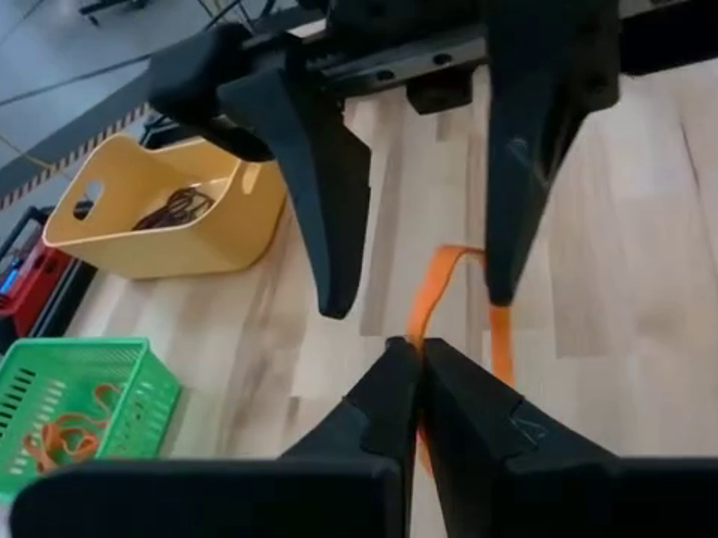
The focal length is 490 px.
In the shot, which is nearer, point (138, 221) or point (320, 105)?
point (320, 105)

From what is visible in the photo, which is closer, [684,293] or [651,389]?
[651,389]

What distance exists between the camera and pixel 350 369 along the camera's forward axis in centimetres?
32.8

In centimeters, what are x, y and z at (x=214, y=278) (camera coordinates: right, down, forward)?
(-12.8, 0.9, 43.4)

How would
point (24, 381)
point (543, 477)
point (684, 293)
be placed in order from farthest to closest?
point (24, 381) → point (684, 293) → point (543, 477)

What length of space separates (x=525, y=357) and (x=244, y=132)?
20.2 centimetres

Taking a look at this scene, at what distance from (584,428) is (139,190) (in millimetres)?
469

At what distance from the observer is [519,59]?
118mm

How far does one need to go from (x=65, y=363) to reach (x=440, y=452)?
413 millimetres

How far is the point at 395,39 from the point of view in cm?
15.1

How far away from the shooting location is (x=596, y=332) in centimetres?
27.7

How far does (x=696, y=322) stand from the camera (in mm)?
258

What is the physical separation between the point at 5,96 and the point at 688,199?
4.736 metres

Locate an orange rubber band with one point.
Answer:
(433,284)

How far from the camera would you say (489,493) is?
6.0 cm

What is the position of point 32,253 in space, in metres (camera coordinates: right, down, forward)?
(-1.014, -0.049, 1.526)

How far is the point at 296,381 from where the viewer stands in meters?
0.339

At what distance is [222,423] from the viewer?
34.5 cm
